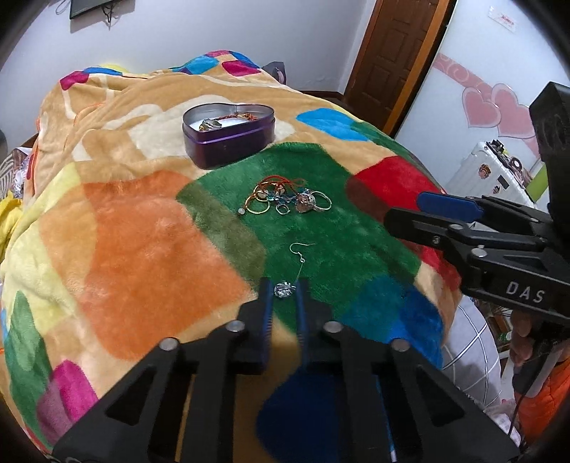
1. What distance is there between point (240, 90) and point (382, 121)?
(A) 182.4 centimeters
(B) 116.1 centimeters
A
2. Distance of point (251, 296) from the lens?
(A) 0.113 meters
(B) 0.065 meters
A
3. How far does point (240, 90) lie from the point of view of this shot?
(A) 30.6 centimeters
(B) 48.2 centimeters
A
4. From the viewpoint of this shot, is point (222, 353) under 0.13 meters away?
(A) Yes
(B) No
A
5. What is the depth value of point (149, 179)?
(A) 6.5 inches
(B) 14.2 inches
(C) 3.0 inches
A
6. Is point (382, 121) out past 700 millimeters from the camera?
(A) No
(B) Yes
B
